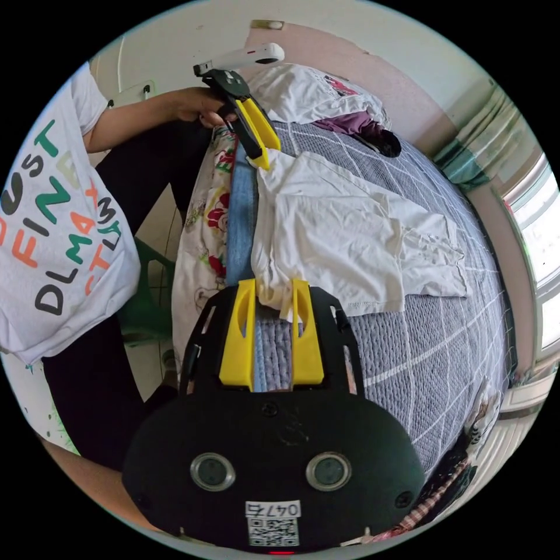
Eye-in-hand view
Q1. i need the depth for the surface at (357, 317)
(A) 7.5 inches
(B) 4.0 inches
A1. (A) 7.5 inches

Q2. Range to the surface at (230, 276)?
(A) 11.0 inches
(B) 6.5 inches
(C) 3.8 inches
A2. (B) 6.5 inches

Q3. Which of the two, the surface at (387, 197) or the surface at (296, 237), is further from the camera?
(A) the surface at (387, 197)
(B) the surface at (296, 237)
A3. (A) the surface at (387, 197)

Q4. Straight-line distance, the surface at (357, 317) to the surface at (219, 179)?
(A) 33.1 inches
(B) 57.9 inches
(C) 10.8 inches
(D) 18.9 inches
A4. (C) 10.8 inches

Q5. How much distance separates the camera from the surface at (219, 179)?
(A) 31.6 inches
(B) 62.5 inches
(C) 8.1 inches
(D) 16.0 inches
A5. (C) 8.1 inches

